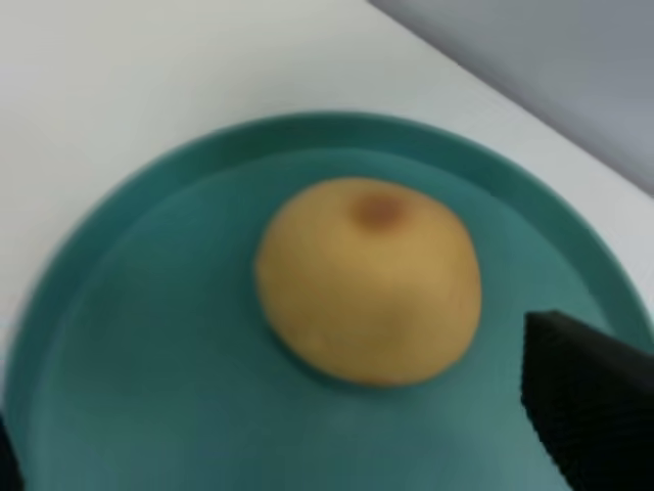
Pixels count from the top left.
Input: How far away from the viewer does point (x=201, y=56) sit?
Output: Roughly 30.5 cm from the viewpoint.
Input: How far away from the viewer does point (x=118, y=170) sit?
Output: Roughly 27.9 cm from the viewpoint.
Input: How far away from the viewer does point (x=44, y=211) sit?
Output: Roughly 27.2 cm from the viewpoint.
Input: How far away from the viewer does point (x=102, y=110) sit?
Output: Roughly 29.2 cm from the viewpoint.
